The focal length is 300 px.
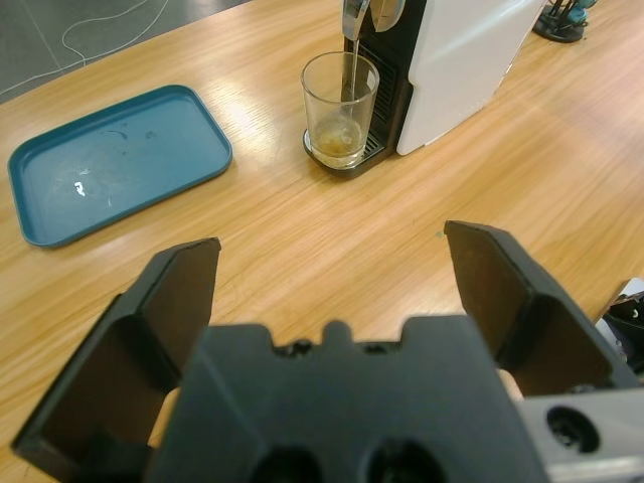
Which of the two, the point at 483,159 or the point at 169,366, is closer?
the point at 169,366

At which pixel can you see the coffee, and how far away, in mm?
(337,139), 303 mm

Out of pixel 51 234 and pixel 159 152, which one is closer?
pixel 51 234

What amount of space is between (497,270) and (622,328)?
1.007 ft

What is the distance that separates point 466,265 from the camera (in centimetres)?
10.6

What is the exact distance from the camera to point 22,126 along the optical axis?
14.88 inches

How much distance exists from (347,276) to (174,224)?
0.199 meters

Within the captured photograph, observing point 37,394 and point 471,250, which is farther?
point 37,394

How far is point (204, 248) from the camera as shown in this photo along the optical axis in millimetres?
109

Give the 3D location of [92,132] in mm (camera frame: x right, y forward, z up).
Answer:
(-302, 377, 164)

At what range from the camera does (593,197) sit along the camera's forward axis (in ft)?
1.193

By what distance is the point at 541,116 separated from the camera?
0.420 metres

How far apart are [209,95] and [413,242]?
0.342 m

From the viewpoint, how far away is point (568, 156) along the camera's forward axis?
390 millimetres

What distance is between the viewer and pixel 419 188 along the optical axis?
0.362 m

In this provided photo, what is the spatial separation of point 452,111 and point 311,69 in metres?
0.185

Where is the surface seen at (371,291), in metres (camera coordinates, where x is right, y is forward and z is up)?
(0.044, 0.307, -0.031)

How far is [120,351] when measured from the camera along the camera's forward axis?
0.233 ft
